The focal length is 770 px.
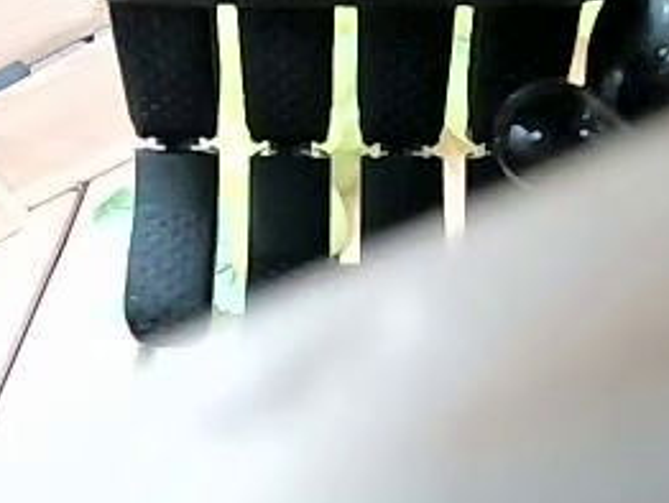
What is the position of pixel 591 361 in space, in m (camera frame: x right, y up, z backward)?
(0.040, -0.017, -0.119)

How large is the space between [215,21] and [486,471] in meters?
0.07

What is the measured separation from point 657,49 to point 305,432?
8.0 centimetres

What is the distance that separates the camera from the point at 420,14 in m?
0.10

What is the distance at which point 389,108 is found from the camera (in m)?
0.12

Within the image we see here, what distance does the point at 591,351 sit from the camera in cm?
12.0

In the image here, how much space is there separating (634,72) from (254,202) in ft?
0.21

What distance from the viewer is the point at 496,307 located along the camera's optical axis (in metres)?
0.13

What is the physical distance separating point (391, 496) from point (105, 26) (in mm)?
373

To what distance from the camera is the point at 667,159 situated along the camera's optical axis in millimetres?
131

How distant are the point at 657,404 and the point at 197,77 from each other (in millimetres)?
82

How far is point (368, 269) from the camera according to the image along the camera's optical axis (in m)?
0.14

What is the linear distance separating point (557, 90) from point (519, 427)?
0.165 feet

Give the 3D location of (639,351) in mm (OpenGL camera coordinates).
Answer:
(46, -15, -117)

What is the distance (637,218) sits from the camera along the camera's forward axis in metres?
0.13

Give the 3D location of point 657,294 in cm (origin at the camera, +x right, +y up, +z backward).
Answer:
(5.0, -0.7, -12.1)

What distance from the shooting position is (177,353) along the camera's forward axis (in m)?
0.14

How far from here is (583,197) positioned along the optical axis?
0.441 ft
